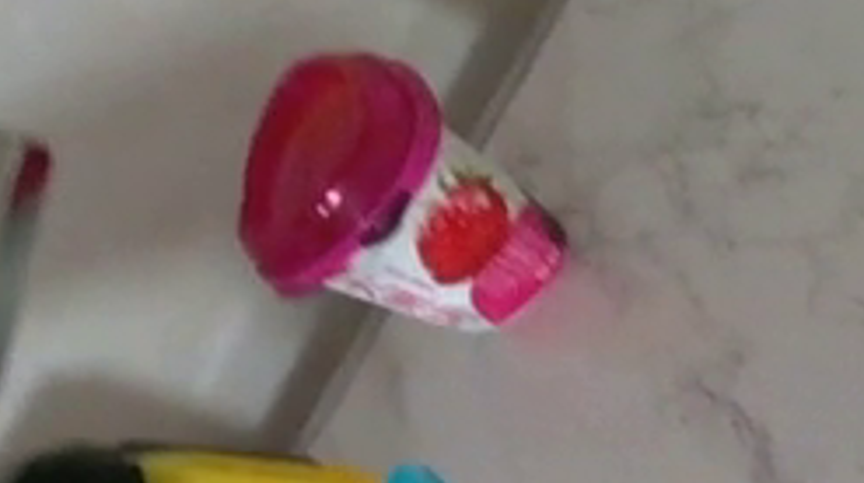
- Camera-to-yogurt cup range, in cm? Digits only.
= 49.2
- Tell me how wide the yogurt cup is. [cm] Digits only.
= 11.9
